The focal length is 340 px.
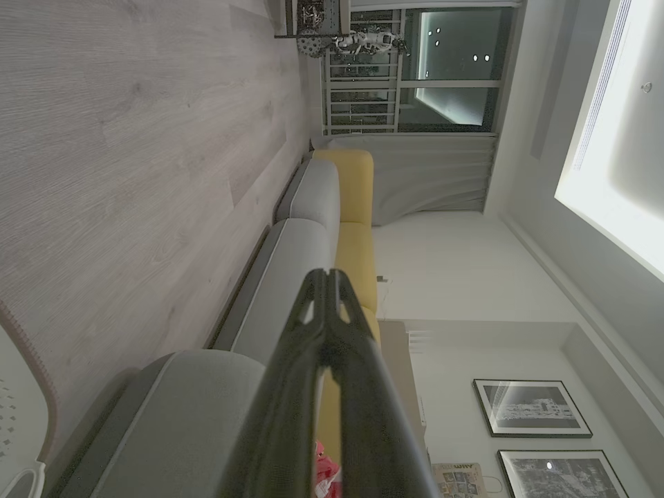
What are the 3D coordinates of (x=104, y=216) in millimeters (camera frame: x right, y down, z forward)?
(-460, -67, 672)

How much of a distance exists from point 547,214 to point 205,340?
11.322ft

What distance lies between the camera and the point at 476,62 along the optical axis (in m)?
3.63

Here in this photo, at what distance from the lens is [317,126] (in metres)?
3.86

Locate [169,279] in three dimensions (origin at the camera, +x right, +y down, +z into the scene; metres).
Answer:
(-0.448, 0.084, 0.928)

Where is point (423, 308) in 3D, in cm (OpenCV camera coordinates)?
(72.1, 46.5, 268.1)

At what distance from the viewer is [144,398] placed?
2.071ft

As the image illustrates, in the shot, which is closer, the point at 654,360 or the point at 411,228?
the point at 654,360

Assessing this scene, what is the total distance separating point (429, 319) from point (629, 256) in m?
1.53

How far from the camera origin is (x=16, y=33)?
18.27 inches

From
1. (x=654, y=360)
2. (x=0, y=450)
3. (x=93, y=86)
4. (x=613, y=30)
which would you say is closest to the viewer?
(x=0, y=450)

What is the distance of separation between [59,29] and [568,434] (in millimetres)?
2945

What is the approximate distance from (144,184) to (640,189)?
3185 millimetres

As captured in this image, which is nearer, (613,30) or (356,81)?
(613,30)

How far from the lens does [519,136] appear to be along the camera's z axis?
12.045ft

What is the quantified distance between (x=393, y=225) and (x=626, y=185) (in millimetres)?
2110

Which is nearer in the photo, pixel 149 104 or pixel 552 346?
pixel 149 104

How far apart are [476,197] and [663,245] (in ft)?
6.60

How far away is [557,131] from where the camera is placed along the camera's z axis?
3247mm

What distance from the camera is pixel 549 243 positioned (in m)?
3.29

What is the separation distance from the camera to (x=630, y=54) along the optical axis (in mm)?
2461

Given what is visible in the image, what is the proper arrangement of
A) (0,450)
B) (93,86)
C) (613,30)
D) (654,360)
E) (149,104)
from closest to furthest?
(0,450) → (93,86) → (149,104) → (654,360) → (613,30)

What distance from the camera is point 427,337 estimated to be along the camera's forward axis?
2643 millimetres
